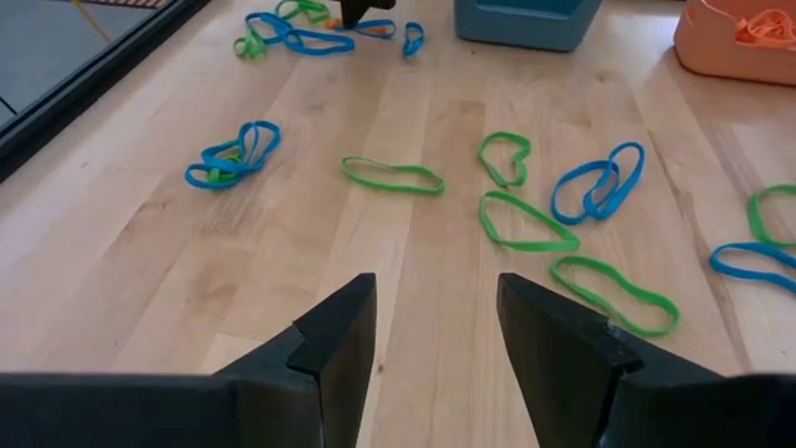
Is 800 millimeters more than the distance from the fingertips to the glossy teal basket @ [537, 24]?
Yes
Where is the orange basket @ [736, 32] left-right relative to the gripper fingers, and how far? (in mm)
right by 300
how far is the orange basket @ [736, 32] off the gripper line vertically in the hand cam
(in mm)
up by 99
How far must you still advance to be level with the orange basket @ [736, 32]? (in mm) Leave out the unit.
314
